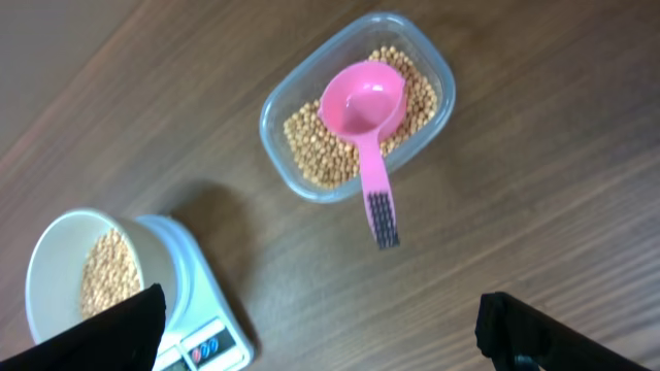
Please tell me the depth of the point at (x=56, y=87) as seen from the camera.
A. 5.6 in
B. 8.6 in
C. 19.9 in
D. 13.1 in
C
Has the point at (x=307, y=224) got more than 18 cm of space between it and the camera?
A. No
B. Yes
B
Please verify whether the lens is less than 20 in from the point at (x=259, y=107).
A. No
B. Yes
B
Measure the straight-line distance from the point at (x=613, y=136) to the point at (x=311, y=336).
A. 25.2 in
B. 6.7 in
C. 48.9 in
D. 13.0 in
D
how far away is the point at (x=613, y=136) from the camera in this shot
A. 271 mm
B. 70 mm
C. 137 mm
A
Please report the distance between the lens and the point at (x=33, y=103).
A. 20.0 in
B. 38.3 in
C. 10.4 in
A
